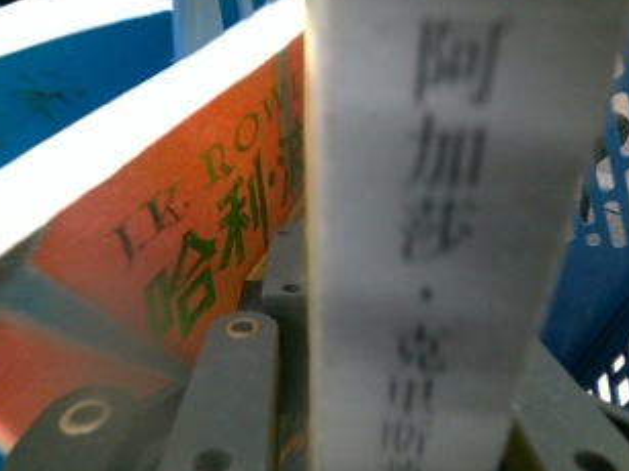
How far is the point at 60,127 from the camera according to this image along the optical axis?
13.2 cm

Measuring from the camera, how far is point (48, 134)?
12.9 cm

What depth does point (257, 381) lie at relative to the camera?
62 millimetres

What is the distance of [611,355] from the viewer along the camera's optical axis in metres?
0.231

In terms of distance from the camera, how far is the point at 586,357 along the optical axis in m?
0.247

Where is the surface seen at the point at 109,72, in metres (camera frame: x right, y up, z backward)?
(-0.065, 0.052, -0.139)

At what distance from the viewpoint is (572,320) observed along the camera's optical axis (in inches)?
9.47

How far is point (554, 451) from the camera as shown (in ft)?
0.172

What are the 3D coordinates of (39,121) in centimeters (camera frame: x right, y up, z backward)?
(-8.0, 3.3, -12.6)

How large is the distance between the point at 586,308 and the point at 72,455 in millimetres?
247

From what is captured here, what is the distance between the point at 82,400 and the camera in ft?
0.197

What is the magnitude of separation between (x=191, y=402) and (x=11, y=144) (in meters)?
0.105

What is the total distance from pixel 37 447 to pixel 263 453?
0.091ft

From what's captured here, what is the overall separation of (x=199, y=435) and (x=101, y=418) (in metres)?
0.015
